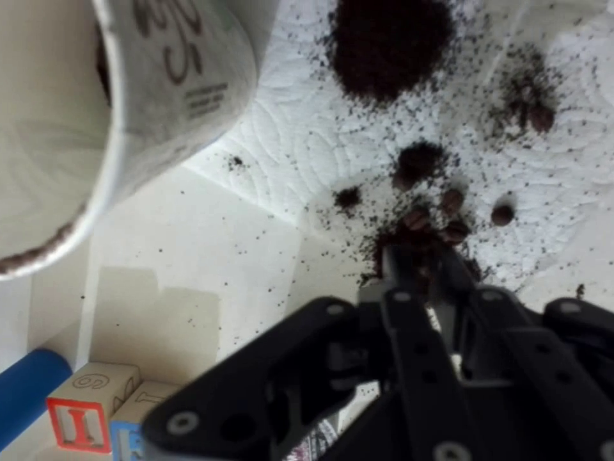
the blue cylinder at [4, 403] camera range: 22.6 cm.
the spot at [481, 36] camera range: 16.6 cm.
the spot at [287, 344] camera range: 10.7 cm.
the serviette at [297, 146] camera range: 19.3 cm.
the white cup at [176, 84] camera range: 10.3 cm.
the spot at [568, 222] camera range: 17.9 cm.
